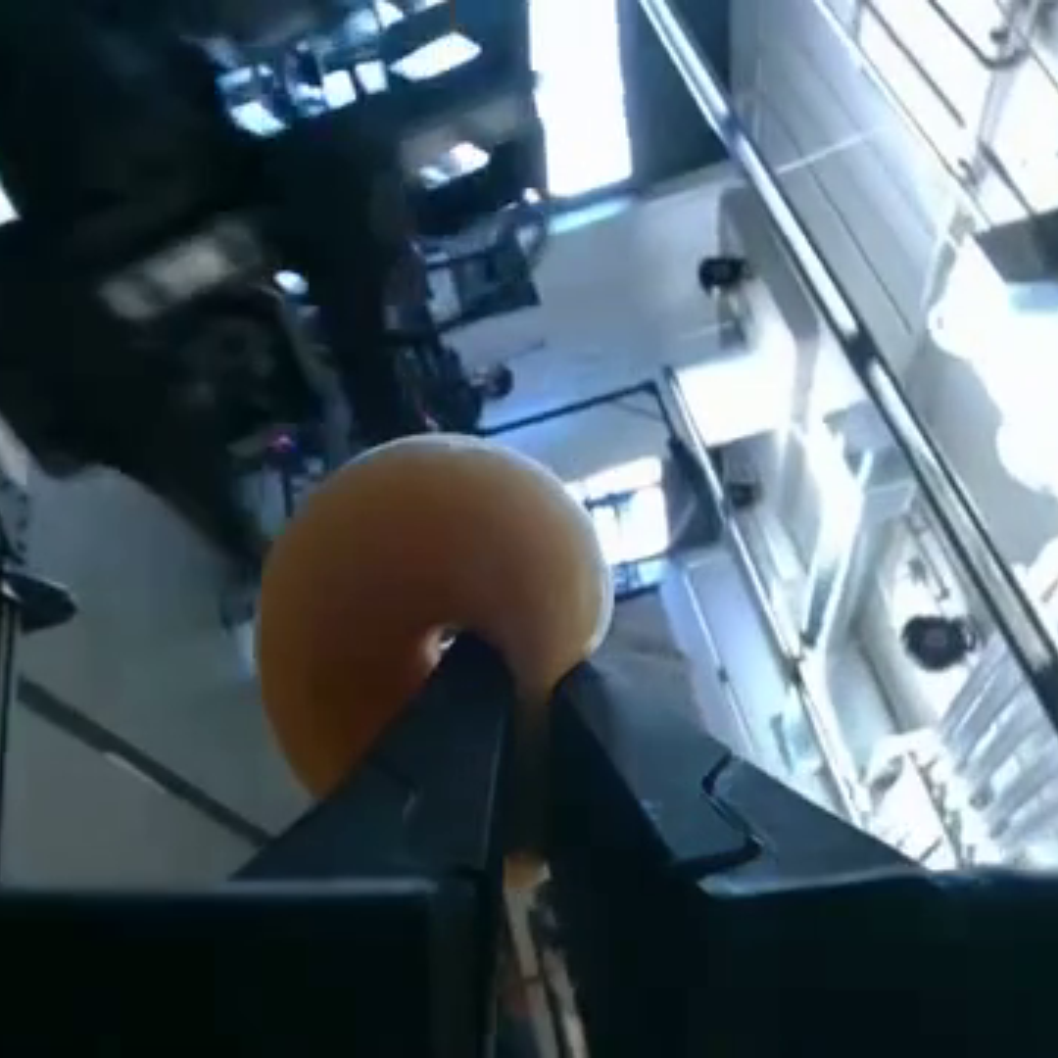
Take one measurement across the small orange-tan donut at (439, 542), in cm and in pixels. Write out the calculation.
True span ≈ 3.8 cm
Edge pixels: (257, 649), (597, 545)
Span in pixels = √((597 - 257)² + (649 - 545)²) = 356 px
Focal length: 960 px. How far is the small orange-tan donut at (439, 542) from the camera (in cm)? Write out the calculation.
Depth = focal length · true span / span in pixels = 960 · 3.8 / 356 = 10.2 cm
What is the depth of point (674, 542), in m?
4.875
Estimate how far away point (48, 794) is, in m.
2.131
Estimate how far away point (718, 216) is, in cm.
482.4
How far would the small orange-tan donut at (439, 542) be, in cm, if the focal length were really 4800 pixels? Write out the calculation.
Depth = focal length · true span / span in pixels = 4800 · 3.8 / 356 = 51.2 cm
